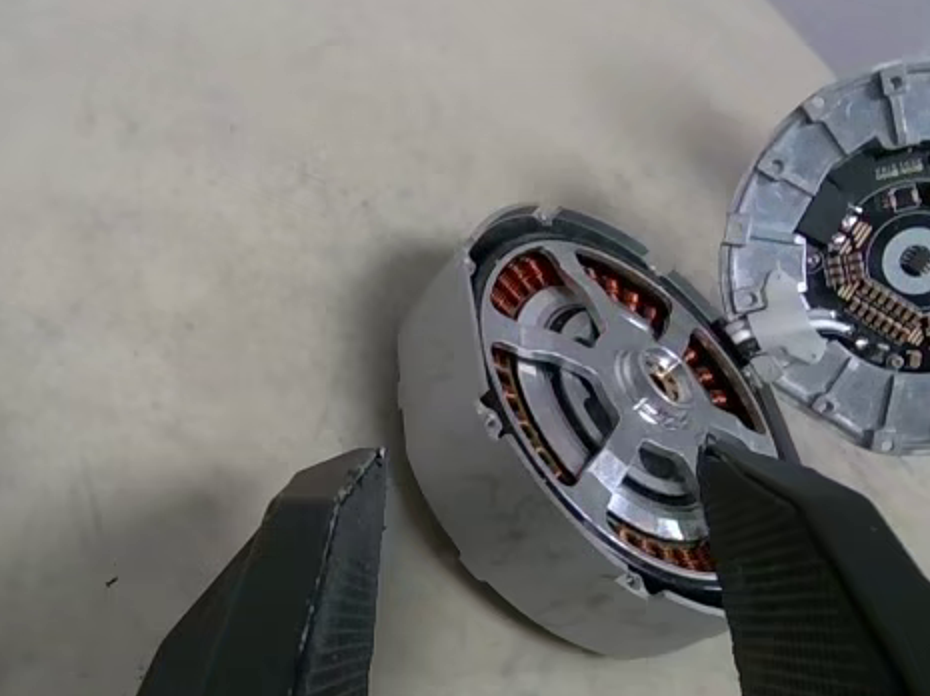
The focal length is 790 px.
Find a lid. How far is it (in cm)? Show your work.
Position in the image: (909, 249)
Opposite edges: (906, 62), (906, 452)
Size in the image = 452 - 62 = 390 px
Actual size ≈ 8.8 cm
Depth = focal length × actual size / size in the image = 790 × 8.8 / 390 = 17.8 cm
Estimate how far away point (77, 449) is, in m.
0.119
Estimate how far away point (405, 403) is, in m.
0.157
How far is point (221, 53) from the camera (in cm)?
18.7
